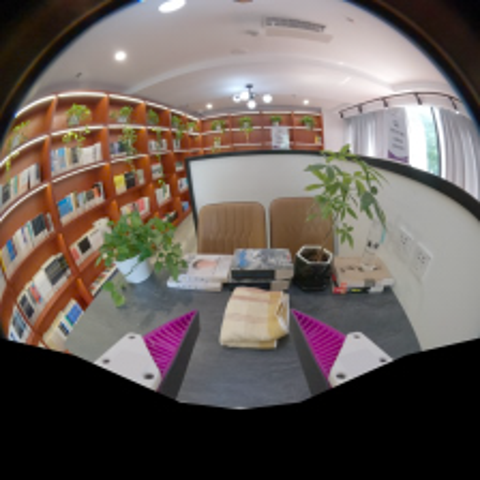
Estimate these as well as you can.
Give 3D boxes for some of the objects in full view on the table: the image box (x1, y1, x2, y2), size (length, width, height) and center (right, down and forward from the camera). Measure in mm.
- folded beige towel: [219, 287, 289, 349], [191, 171, 66], [47, 209, 488] mm

